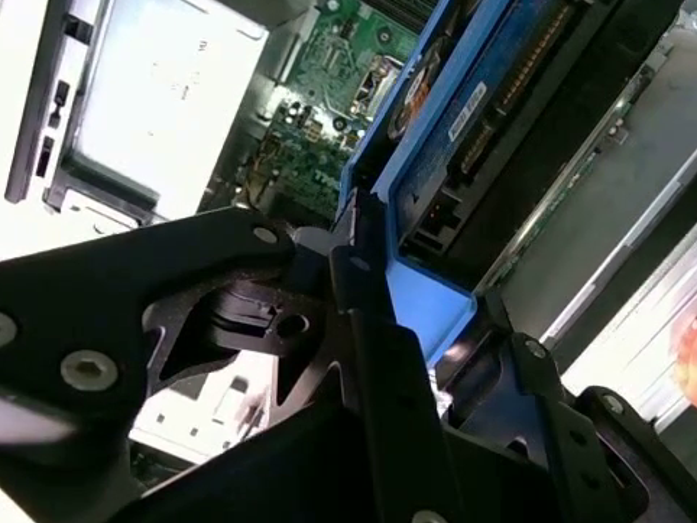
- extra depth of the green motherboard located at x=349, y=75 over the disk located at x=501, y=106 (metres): 0.324
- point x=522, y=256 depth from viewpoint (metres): 0.503
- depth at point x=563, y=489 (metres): 0.080
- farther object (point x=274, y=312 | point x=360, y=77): point x=360, y=77
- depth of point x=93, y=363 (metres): 0.069
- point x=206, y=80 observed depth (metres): 0.318
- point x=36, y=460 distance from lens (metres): 0.065
